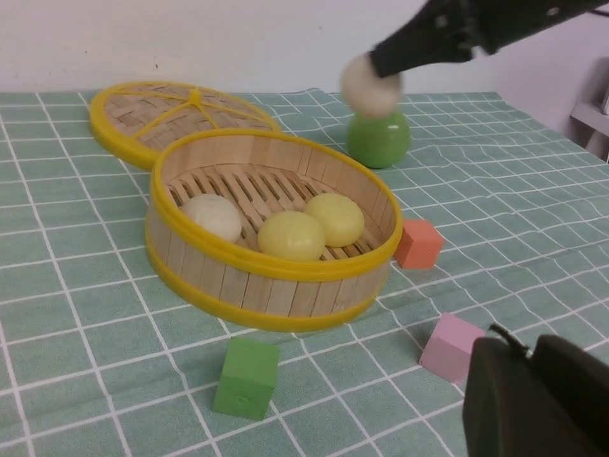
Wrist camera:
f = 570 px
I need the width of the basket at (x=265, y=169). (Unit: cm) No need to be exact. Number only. 20
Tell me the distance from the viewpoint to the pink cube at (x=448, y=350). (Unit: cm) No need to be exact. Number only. 43
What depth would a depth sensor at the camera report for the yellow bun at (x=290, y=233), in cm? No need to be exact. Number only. 45
